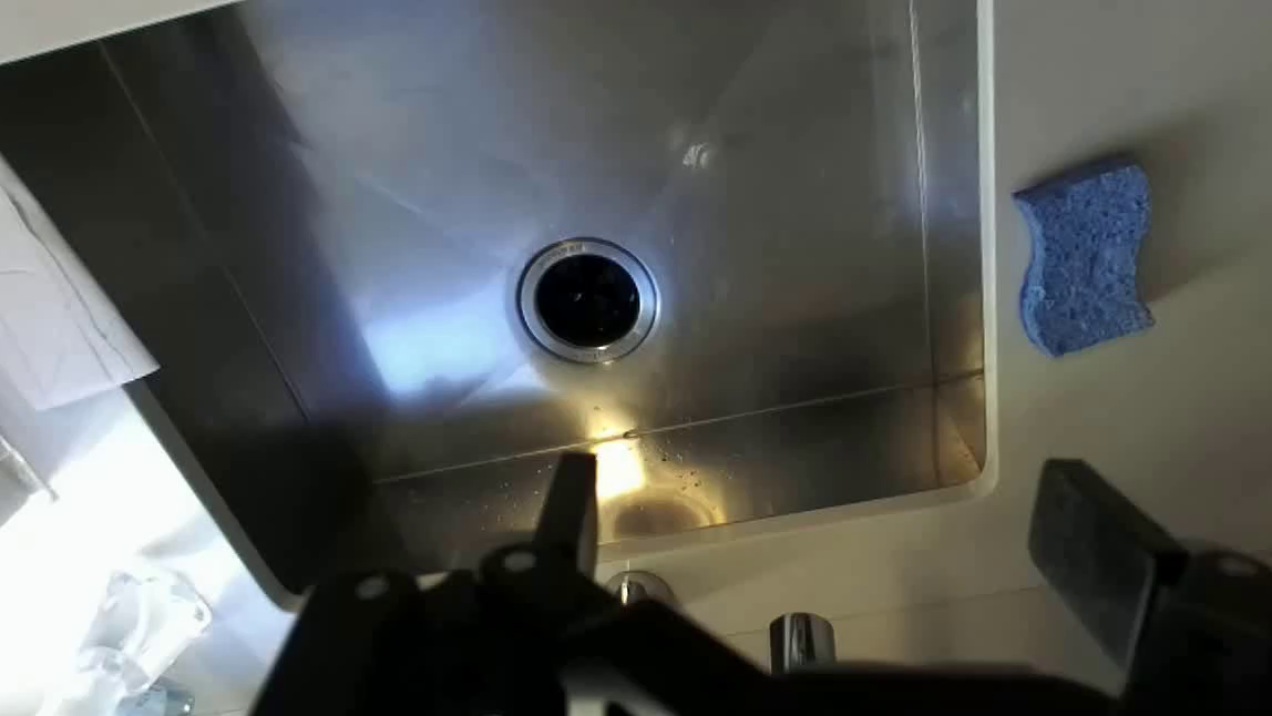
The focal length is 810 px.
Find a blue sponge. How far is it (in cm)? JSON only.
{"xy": [1087, 262], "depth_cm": 47.4}
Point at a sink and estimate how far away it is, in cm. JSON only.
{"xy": [789, 243], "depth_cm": 66.8}
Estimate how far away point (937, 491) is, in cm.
60.9
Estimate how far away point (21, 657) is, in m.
0.687
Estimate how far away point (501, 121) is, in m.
0.611
